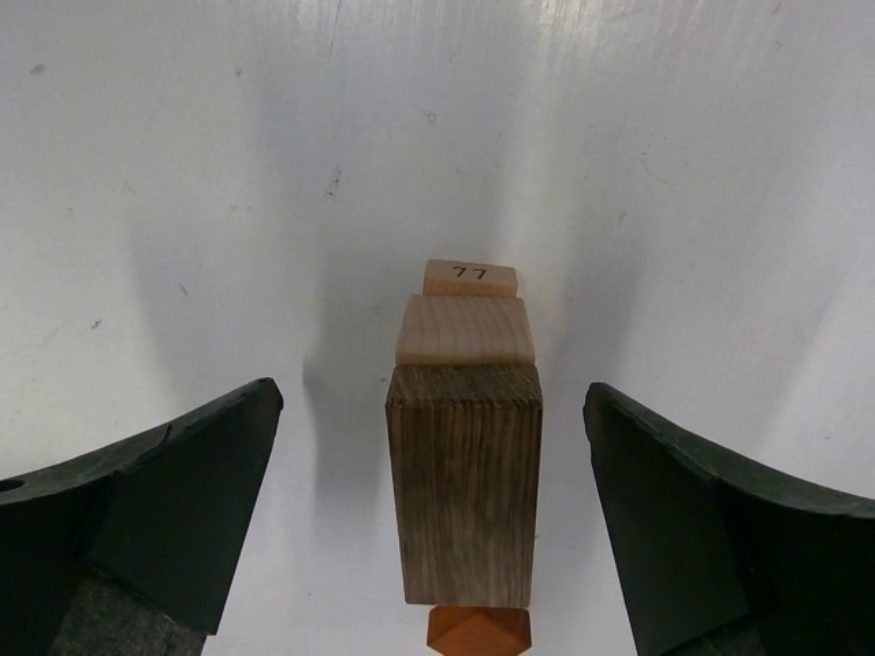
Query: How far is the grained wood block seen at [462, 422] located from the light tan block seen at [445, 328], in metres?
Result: 0.027m.
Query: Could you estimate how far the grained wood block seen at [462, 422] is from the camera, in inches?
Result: 4.0in.
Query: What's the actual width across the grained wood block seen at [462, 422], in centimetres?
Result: 2.9cm.
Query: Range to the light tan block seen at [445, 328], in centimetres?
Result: 12.2cm.
